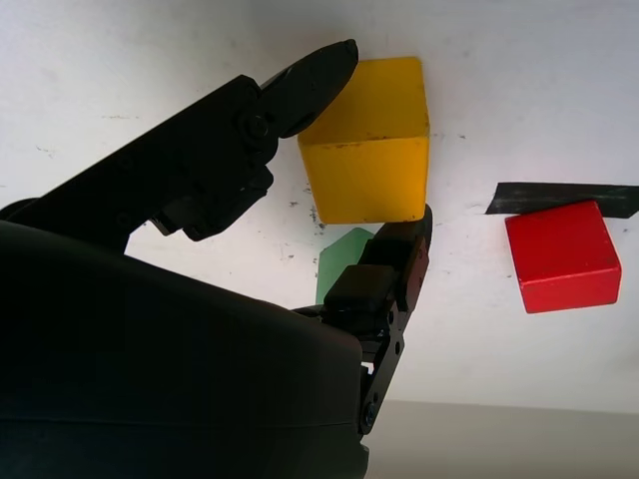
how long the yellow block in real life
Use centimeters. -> 6.7
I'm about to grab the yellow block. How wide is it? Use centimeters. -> 4.5
